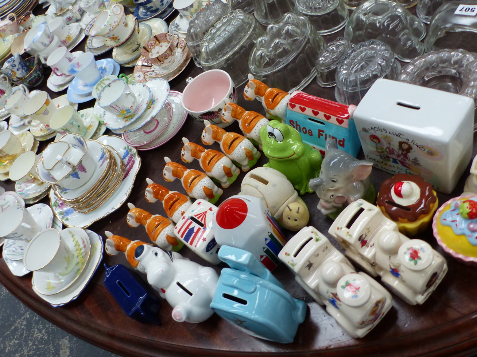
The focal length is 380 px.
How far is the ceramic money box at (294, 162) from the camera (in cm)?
91.0
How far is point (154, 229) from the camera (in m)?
1.002
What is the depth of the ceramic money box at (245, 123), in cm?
106.0
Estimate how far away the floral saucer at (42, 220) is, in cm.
132.1
